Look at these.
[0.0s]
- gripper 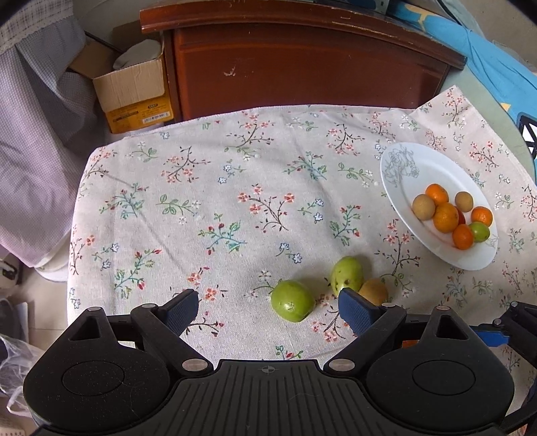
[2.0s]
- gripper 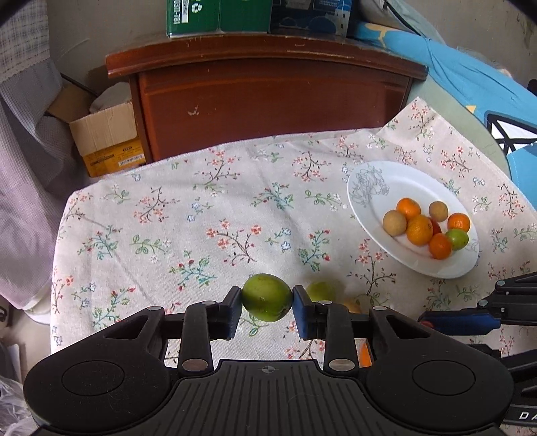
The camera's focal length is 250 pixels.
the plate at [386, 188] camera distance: 31.8 cm
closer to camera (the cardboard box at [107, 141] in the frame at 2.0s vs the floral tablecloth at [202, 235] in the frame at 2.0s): The floral tablecloth
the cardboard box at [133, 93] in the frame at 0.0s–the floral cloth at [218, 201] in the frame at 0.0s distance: 28.7 cm
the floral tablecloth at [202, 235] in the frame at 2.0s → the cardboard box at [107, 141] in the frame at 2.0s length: 29.4 cm
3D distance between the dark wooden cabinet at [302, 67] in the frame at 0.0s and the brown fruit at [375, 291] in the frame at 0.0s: 27.7 cm
